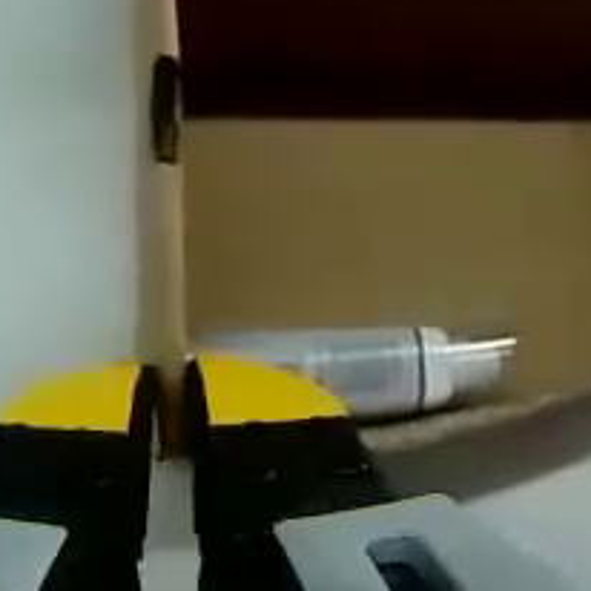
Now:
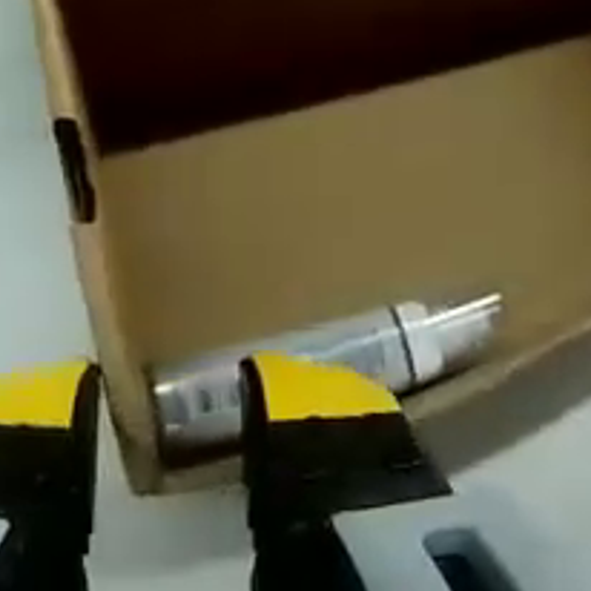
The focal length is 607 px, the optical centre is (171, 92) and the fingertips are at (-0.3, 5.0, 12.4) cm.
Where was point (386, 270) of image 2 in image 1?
[415, 291]
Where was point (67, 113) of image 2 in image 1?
[169, 51]
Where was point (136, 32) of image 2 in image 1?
out of view
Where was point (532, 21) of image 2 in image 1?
[588, 92]
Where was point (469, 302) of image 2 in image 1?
[486, 340]
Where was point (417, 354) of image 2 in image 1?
[430, 379]
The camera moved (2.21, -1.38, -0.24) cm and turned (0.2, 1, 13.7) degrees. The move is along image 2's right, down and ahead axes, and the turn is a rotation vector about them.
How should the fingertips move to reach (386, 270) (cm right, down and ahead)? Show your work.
Same point in image 1: (415, 291)
Lens distortion: too large to triangulate
Depth by eye ≈ 20.9 cm
Right of the camera ≈ 8.0 cm
Down from the camera ≈ 6.6 cm
From the fingertips = (right, down, depth) - fingertips = (8.0, 6.6, 20.9) - (-0.3, 5.0, 12.4) = (8.3, 1.6, 8.5) cm
Between the fingers? no
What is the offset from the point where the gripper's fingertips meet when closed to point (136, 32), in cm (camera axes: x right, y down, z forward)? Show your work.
Same point in image 1: out of view, so can't triangulate
Depth by eye ≈ 21.3 cm
Right of the camera = (x - centre x) × depth / focal length = (136 - 171) × 21.3 / 607 = -1.2 cm
Down from the camera = (y - centre y) × depth / focal length = (32 - 92) × 21.3 / 607 = -2.1 cm
From the fingertips = (right, down, depth) - fingertips = (-1.2, -2.1, 21.3) - (-0.3, 5.0, 12.4) = (-0.9, -7.1, 8.9) cm
Between the fingers? no
